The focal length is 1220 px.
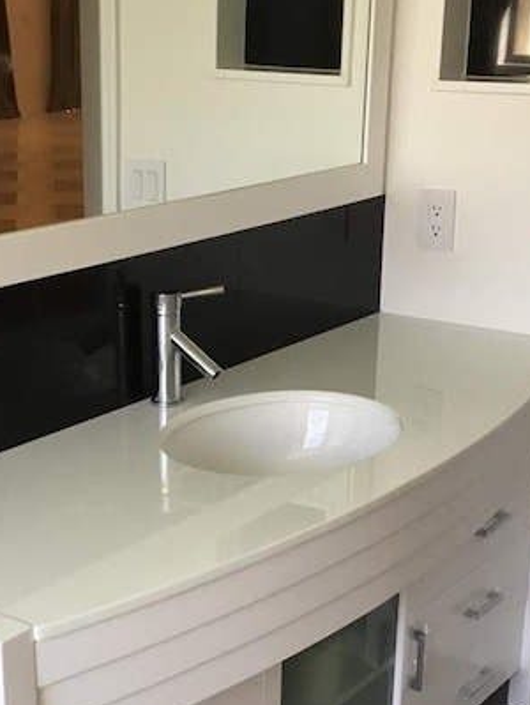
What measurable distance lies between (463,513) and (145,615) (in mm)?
747

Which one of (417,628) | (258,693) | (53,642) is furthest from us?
(417,628)

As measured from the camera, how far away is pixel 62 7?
1.81m

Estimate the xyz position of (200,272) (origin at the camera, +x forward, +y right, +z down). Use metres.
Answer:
(2.11, -0.11, -0.13)

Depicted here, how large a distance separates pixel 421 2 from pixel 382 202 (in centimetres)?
38

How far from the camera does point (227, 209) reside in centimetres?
212

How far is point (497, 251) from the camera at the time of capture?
2.43 m

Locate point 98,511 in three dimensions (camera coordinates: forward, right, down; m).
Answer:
(1.58, -0.22, 0.21)

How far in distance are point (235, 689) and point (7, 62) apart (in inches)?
35.5

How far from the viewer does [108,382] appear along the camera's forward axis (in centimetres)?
197

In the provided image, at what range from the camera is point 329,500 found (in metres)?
1.63

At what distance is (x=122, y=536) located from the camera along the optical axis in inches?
59.2

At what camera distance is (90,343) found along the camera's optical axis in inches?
75.2

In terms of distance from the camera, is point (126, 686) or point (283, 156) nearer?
point (126, 686)

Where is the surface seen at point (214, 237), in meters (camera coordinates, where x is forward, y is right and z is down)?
(2.12, -0.09, -0.19)

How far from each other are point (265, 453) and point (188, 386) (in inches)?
7.0

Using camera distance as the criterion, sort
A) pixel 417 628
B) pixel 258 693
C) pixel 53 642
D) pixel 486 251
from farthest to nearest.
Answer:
pixel 486 251, pixel 417 628, pixel 258 693, pixel 53 642

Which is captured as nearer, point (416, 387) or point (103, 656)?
point (103, 656)

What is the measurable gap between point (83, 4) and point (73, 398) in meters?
0.58

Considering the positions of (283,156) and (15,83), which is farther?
(283,156)

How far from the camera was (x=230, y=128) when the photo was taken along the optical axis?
2.16 meters

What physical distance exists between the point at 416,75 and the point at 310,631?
1261 mm

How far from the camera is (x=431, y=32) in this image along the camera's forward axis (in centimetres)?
241
